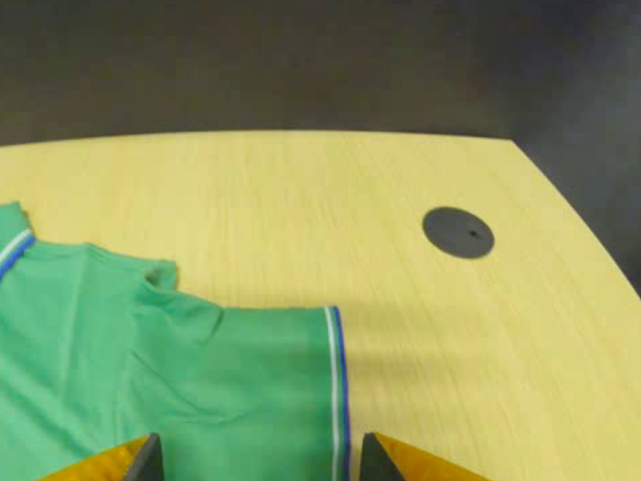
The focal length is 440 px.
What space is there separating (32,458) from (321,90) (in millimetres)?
348

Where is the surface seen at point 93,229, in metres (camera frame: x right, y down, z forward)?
(-0.149, -0.010, 0.257)

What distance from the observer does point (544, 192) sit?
355 millimetres

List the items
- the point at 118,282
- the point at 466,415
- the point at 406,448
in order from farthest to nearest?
the point at 118,282, the point at 466,415, the point at 406,448

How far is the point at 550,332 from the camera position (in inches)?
9.29

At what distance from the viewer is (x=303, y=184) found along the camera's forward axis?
319 mm

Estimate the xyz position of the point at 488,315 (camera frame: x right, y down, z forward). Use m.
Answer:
(0.102, 0.049, 0.243)

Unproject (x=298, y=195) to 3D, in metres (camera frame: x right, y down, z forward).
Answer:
(-0.015, -0.037, 0.308)

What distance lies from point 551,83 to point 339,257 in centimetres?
27.8

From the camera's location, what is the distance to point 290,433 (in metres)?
0.17

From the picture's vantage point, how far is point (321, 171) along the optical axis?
1.101 ft

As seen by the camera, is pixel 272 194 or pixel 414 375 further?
pixel 272 194

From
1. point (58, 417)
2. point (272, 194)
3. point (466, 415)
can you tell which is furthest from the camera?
point (272, 194)

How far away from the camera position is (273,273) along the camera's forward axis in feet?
0.82

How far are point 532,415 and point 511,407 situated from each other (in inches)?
0.57

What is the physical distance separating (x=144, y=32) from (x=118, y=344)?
0.24m

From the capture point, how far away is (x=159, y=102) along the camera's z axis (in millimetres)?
321

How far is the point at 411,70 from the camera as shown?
0.33m

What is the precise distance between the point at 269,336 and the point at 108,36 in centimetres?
26.2

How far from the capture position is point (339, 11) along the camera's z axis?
27.1 cm

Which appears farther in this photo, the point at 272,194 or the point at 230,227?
the point at 272,194

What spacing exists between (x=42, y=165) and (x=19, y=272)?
0.450ft

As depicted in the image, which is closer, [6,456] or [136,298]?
[6,456]
